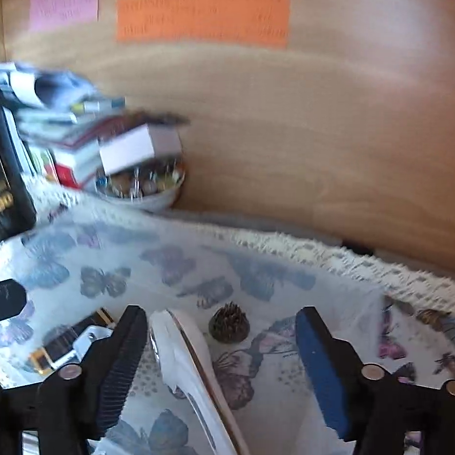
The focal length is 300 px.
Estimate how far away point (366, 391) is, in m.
0.068
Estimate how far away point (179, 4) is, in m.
0.250
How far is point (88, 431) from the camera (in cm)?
5.8
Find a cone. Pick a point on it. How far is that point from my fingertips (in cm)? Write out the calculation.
Where the fingertips would meet: at (222, 322), depth ≈ 12.9 cm
Cone: at (228, 321), depth ≈ 22.8 cm
Forward = object depth − fingertip depth = 22.8 − 12.9 = 9.9 cm
Right of the fingertips ≈ 0.5 cm
Down from the fingertips ≈ 2.7 cm
Distance = √(forward² + right² + down²) = √(9.9² + 0.5² + 2.7²) = 10.3 cm
